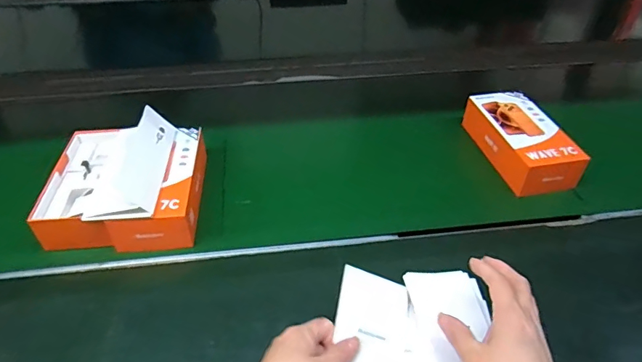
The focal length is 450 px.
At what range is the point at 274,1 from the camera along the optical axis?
4.077ft

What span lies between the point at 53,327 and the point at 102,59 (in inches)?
45.02

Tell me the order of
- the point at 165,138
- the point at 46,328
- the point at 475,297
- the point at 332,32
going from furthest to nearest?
the point at 332,32 > the point at 165,138 > the point at 46,328 > the point at 475,297

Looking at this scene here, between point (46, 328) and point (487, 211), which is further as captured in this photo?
point (487, 211)

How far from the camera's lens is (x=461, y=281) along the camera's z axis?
1.453 feet

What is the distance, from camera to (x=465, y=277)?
0.449 meters

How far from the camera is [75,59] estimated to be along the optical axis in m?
1.377

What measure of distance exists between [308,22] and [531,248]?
3.864 feet

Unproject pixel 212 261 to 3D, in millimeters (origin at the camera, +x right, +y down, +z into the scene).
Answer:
(-130, 96, 534)

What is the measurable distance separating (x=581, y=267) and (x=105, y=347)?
0.531 m

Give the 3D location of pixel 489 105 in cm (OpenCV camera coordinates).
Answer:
(26.2, -11.8, 69.2)

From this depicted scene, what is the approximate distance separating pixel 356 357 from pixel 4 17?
1.410 meters

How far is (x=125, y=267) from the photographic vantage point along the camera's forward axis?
1.750 ft

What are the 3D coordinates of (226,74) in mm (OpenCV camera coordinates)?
(-193, -217, 907)

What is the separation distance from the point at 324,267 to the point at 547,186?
0.330 metres

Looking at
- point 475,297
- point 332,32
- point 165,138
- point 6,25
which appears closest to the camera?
point 475,297

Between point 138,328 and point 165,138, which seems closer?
point 138,328

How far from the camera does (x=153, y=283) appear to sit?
510 mm

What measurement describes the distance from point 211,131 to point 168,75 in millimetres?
251

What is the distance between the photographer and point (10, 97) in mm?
835

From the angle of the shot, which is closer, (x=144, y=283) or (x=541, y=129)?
(x=144, y=283)

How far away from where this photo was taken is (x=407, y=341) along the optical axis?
0.405 meters

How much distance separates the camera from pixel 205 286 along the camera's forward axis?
50.8cm
